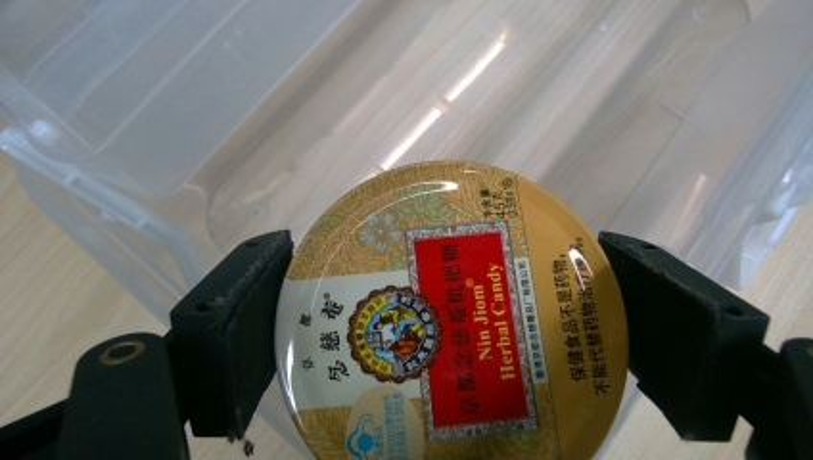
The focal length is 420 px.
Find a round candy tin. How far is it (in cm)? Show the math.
Location: (453, 321)
Opposite edges: (280, 309), (622, 309)
Apparent size = 622 - 280 = 342 px
Physical size: about 6.5 cm
Distance from the camera = focal length * physical size / apparent size = 420 * 6.5 / 342 = 8.0 cm
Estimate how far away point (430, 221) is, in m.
0.08
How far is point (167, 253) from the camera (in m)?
0.21
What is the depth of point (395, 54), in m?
0.24
